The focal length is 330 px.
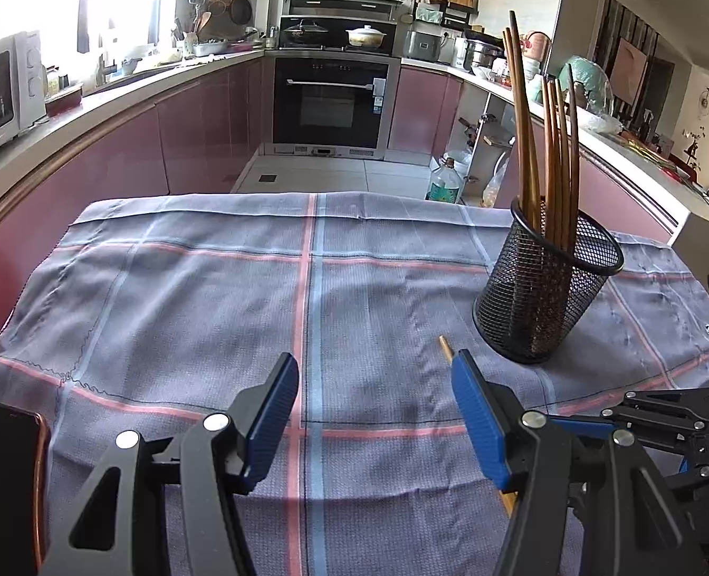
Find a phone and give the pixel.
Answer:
[13,477]

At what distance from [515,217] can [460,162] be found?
5.831 feet

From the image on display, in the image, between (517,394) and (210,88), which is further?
(210,88)

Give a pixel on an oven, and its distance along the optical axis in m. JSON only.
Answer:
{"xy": [333, 97], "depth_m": 1.934}

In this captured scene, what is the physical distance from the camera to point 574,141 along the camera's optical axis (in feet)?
0.620

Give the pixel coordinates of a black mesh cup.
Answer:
[549, 293]

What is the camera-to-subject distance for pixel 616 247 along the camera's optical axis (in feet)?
0.565

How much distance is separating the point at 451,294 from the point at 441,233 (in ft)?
0.281

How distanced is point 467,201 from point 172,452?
1853 millimetres

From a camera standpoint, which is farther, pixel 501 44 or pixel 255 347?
pixel 501 44

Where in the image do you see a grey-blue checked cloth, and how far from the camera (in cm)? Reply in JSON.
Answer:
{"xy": [214, 303], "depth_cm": 22.8}

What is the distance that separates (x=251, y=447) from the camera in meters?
0.075

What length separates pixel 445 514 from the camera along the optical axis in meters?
0.139

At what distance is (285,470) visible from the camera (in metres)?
0.150

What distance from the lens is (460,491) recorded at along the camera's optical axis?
148 millimetres

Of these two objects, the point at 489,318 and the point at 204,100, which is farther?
the point at 204,100

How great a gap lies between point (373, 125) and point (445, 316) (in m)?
2.182

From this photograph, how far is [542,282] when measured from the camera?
0.178 m

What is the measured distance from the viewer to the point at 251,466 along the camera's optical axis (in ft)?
0.231

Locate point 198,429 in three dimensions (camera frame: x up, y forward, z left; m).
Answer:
(-0.039, 0.076, 0.043)

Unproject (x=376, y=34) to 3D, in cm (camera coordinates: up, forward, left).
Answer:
(174.8, 174.2, -12.6)
